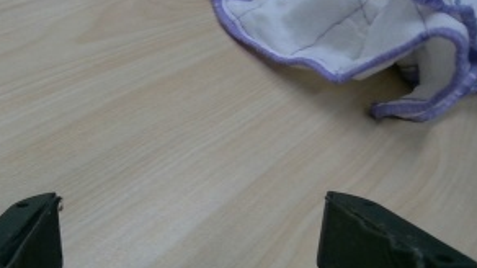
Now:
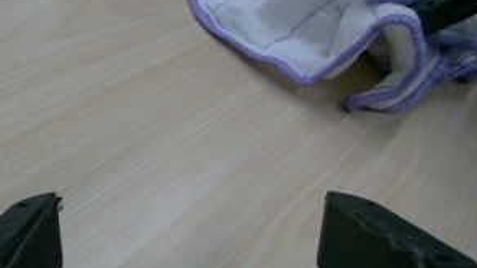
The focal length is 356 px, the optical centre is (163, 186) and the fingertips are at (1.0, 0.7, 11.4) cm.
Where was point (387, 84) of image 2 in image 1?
[416, 96]
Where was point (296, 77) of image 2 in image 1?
[326, 74]
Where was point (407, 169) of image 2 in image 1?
[432, 180]
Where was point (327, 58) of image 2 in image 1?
[357, 59]
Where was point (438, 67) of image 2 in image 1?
[468, 76]
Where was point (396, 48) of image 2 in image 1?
[425, 58]
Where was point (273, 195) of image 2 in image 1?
[298, 201]
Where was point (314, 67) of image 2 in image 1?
[345, 66]
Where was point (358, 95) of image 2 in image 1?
[386, 103]
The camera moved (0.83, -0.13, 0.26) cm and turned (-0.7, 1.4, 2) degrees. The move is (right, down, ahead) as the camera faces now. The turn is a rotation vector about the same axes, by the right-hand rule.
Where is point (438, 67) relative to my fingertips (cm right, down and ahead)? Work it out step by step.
Match in image 1: (468, 76)
Lens distortion: small, but the parallax is too slight for a reliable depth
Depth ~ 22.6 cm
Right of the camera ~ 17.7 cm
Down from the camera ~ -7.6 cm
From the fingertips = (right, down, depth) - fingertips = (17.7, -7.6, 22.6) - (1.0, 0.7, 11.4) = (16.7, -8.3, 11.2) cm
Between the fingers? no
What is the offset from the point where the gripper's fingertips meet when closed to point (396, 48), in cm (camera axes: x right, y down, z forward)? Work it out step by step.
Match in image 1: (425, 58)
Lens distortion: small
With the camera's turn undone = (425, 58) rotated by (0.7, -1.4, -2) degrees = (408, 47)
Disparity in x = 408 - 396 = 12 px
Pixels from centre = 408 - 163 = 245 px
Depth = (focal length * move right - pixels from centre * move ahead) / disparity = (356 * 0.83 - 245 * 0.26) / 12 = (295.48 - 63.7) / 12 = 231.78 / 12 = 19.3 cm
Right of the camera ~ 12.8 cm
Down from the camera ~ -7.6 cm
From the fingertips = (right, down, depth) - fingertips = (12.8, -7.6, 19.3) - (1.0, 0.7, 11.4) = (11.8, -8.3, 7.9) cm
Between the fingers? no
